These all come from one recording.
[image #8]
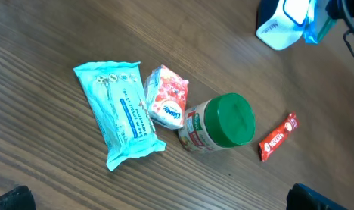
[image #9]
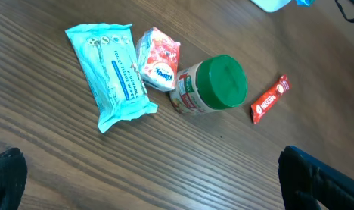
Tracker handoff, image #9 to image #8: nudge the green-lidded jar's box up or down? down
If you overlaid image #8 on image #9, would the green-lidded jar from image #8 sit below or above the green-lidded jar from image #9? below
